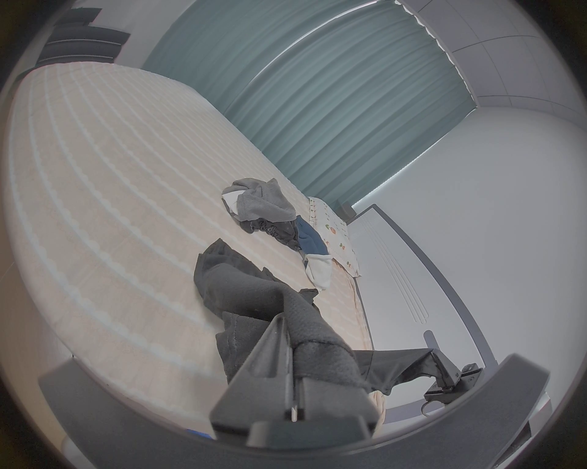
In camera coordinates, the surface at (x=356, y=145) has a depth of 1.413 m.
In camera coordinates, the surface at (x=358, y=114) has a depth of 1.248 m.
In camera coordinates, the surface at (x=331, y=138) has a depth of 1.402 m.
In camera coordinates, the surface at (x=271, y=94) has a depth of 1.216 m.
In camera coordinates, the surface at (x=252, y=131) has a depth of 1.417 m.
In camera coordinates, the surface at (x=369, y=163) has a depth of 1.496 m.
